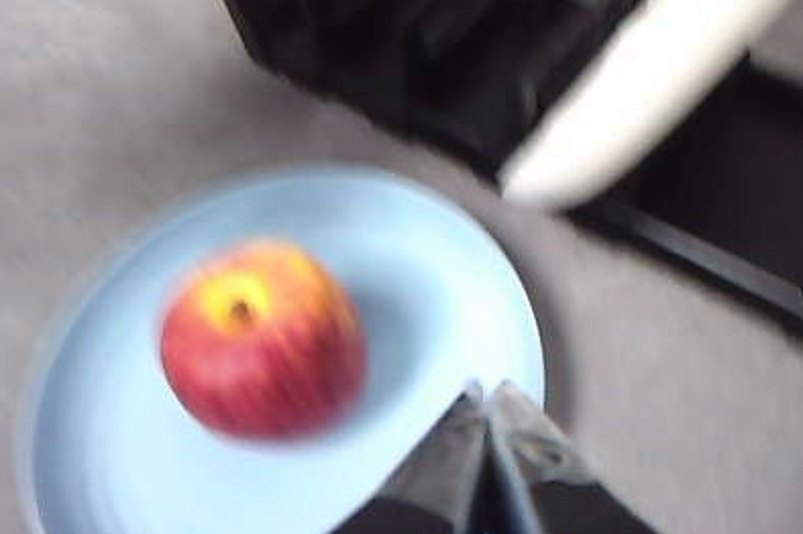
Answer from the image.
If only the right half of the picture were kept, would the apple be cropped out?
Yes.
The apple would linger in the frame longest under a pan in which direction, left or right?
Left.
